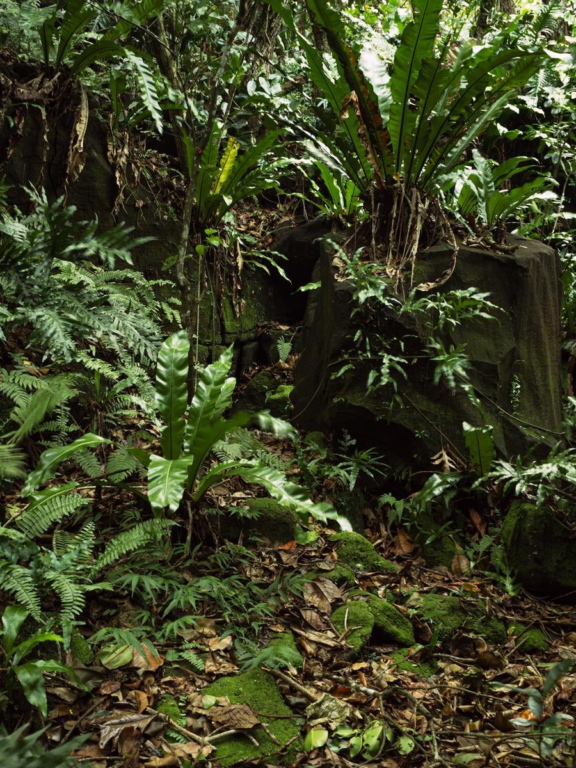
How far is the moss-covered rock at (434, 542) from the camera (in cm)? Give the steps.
Edges: (429, 516), (443, 567)
Physical size ≈ 29.9 cm
Apparent size = sqrt((443 - 429)^2 + (567 - 516)^2) = 53 px
Focal length ≈ 620 px
Distance = focal length * physical size / apparent size = 620 * 29.9 / 53 = 349.8 cm
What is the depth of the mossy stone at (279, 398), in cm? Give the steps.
Edges: (280, 384), (280, 415)
Physical size ≈ 23.7 cm
Apparent size = 415 - 384 = 31 px
Distance = focal length * physical size / apparent size = 620 * 23.7 / 31 = 474.0 cm
